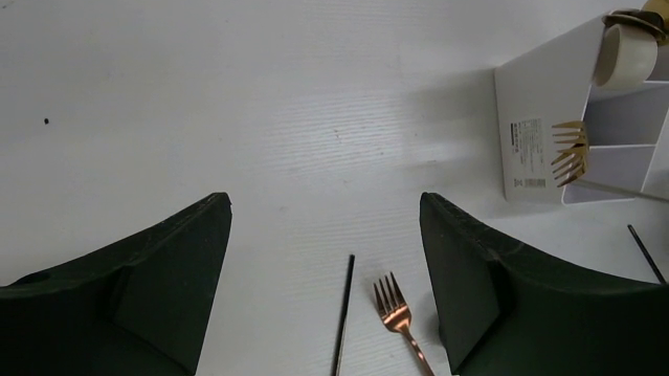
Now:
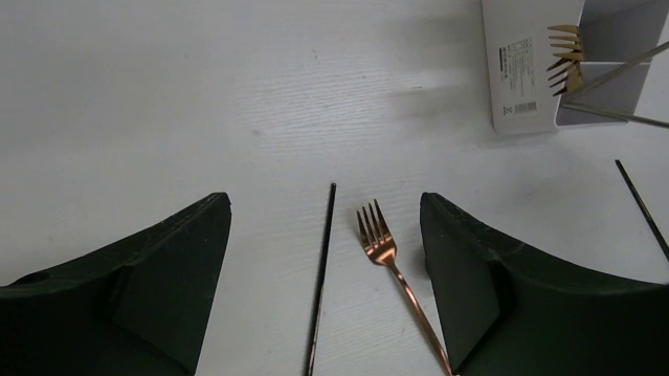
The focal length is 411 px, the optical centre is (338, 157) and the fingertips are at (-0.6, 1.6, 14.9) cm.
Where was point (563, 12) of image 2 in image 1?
[569, 101]
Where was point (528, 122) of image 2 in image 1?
[537, 196]
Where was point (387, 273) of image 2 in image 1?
[402, 341]
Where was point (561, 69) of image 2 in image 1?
[566, 161]
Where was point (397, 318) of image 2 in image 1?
out of view
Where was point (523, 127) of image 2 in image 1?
[534, 200]
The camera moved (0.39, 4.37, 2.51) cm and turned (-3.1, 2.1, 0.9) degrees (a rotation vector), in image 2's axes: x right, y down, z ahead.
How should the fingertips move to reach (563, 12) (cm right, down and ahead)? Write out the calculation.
Match in image 1: (569, 101)
Lens distortion: small
With the camera's turn undone = (569, 101) rotated by (3.1, -2.1, -0.9) degrees = (550, 76)
Disparity in y = 76 − 12 = 64 px
Pixels from centre = 76 − 157 = -81 px
Depth = (focal length × move down − pixels from centre × move ahead) / disparity = (411 × 4.37 − (-81) × 2.51) / 64 = (1796.07 − (-203.31)) / 64 = 1999.38 / 64 = 31.2 cm
Right of the camera ≈ 17.4 cm
Down from the camera ≈ -11.2 cm
Offset = (right, down, depth) − fingertips = (17.4, -11.2, 31.2) − (-0.6, 1.6, 14.9) = (18.0, -12.8, 16.3) cm
If I closed now, would that point be between the fingertips? no
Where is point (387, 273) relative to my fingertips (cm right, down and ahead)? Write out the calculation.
Match in image 1: (402, 341)
Lens distortion: small
With the camera's turn undone = (402, 341) rotated by (3.1, -2.1, -0.9) degrees = (388, 313)
Disparity in y = 313 − 273 = 40 px
Pixels from centre = 313 − 157 = 156 px
Depth = (focal length × move down − pixels from centre × move ahead) / disparity = (411 × 4.37 − 156 × 2.51) / 40 = (1796.07 − 391.56) / 40 = 1404.51 / 40 = 35.1 cm
Right of the camera = (x − centre x) × depth / focal length = (387 − 338) × 35.1 / 411 = 4.2 cm
Down from the camera = (y − centre y) × depth / focal length = (273 − 157) × 35.1 / 411 = 9.9 cm
Offset = (right, down, depth) − fingertips = (4.2, 9.9, 35.1) − (-0.6, 1.6, 14.9) = (4.8, 8.3, 20.2) cm
If I closed now, would that point be between the fingertips? no
